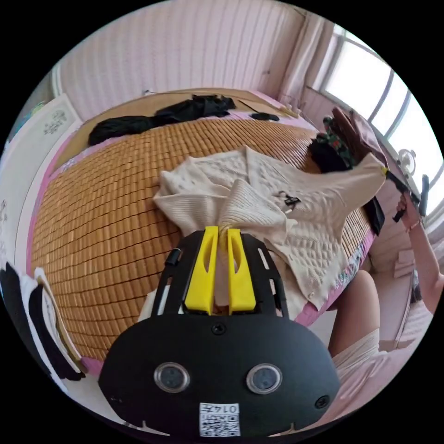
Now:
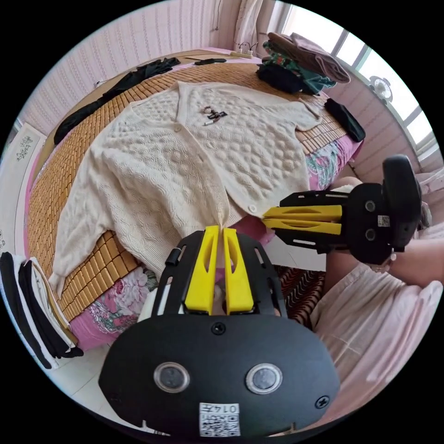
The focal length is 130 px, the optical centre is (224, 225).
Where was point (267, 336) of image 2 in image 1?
on the gripper
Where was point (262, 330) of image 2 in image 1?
on the gripper
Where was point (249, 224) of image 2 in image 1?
hidden
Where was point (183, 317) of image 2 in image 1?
on the gripper
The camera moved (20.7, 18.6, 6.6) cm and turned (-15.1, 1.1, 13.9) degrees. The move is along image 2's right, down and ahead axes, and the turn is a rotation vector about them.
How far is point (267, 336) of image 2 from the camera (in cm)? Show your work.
Match in image 1: it moves with the camera, so can't triangulate
Estimated depth: about 4.2 cm
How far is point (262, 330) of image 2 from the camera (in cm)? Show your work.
Match in image 1: it moves with the camera, so can't triangulate
Estimated depth: about 4.4 cm
